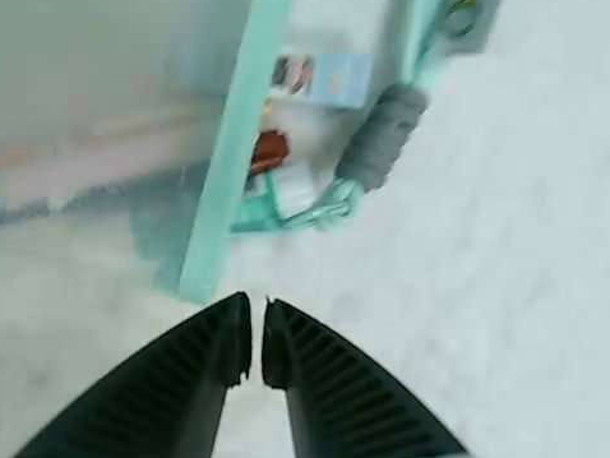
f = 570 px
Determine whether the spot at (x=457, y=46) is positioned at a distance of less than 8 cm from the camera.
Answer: no
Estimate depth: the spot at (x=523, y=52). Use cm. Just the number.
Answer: 19.2
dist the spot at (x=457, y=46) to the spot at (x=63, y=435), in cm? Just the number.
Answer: 16.1
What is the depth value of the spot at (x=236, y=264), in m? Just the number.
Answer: 0.207
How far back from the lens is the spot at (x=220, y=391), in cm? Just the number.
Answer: 11.9
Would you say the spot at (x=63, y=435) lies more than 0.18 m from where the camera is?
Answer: no
